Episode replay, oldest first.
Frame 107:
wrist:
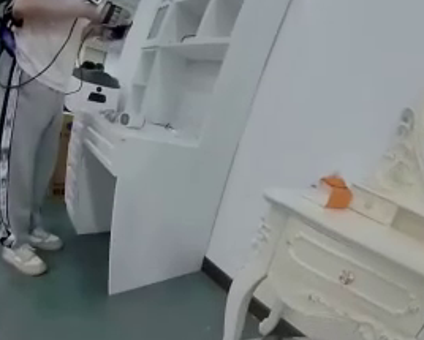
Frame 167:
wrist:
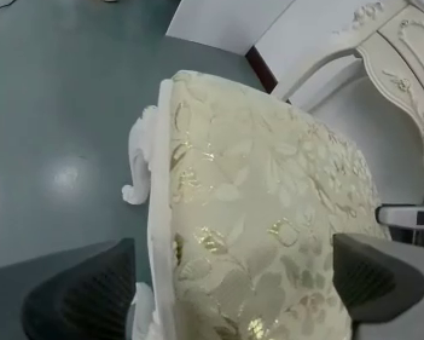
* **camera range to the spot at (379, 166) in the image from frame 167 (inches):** 25.3
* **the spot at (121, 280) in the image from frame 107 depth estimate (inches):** 43.5
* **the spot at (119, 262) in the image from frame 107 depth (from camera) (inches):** 42.4
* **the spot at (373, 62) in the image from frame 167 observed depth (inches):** 11.5
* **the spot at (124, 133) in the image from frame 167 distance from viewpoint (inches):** 21.6
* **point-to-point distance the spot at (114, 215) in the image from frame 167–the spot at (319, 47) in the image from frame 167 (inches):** 28.2
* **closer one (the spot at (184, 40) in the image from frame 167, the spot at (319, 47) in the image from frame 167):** spot at (319, 47) in the image from frame 167
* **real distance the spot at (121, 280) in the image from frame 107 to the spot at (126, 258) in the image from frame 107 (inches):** 5.0
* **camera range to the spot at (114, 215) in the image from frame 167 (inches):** 17.5
